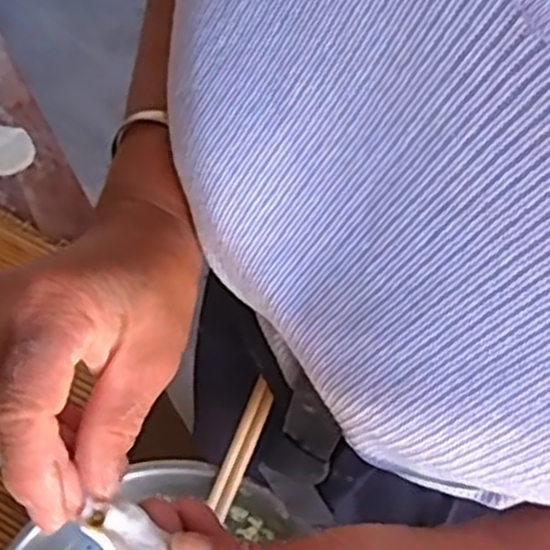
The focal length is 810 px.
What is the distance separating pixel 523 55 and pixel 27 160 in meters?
0.692

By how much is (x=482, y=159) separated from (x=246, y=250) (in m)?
0.095

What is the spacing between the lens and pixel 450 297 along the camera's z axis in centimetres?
23.8

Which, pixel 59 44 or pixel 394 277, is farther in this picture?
pixel 59 44

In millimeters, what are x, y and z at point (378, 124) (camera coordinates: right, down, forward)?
(30, -43, 238)

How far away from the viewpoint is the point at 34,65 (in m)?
1.732

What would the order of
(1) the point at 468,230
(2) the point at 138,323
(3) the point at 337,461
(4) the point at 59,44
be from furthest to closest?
(4) the point at 59,44 → (3) the point at 337,461 → (2) the point at 138,323 → (1) the point at 468,230

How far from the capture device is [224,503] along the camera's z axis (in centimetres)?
57.0

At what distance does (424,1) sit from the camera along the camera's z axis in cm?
21.9

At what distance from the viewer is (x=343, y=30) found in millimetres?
237

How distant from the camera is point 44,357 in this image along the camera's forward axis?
257mm

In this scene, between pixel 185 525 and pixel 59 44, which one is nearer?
pixel 185 525

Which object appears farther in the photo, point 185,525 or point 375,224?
point 185,525

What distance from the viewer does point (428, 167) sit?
232 millimetres

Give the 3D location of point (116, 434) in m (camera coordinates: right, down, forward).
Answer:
(-0.057, 0.058, 0.285)

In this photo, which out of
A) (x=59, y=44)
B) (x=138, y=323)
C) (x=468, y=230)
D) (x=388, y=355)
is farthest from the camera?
(x=59, y=44)

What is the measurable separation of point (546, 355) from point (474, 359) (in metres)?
0.021

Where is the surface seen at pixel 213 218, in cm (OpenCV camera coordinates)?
(-2.2, -2.0, 29.0)

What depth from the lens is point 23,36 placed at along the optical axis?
1.723m

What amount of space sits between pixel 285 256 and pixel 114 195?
96mm

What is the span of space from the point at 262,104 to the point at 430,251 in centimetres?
7.1

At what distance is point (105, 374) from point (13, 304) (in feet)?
0.141

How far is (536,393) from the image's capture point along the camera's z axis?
230 millimetres
